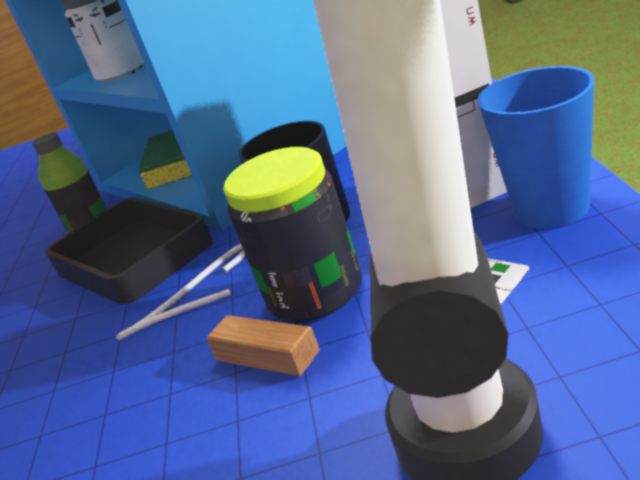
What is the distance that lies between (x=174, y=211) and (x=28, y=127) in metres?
2.554

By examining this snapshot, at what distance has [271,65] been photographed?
768mm

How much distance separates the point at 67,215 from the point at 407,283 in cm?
58.5

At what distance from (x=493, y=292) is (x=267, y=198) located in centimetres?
21.6

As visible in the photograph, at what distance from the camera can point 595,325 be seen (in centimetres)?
48.4

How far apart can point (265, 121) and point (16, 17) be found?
34.5 centimetres

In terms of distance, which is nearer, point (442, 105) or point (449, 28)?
point (442, 105)

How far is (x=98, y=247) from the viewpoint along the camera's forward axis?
0.817m

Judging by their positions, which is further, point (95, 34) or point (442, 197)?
point (95, 34)

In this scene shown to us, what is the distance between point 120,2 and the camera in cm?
65.4

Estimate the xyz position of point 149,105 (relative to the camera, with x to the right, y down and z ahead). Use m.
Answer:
(-0.175, -0.138, 0.729)

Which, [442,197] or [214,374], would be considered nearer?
[442,197]

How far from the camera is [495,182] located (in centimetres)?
65.6

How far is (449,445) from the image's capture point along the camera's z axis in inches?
15.28

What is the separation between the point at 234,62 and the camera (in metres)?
0.736

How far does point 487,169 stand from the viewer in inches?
25.49

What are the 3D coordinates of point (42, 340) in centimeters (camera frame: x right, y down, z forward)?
(-26.6, 9.6, 68.1)
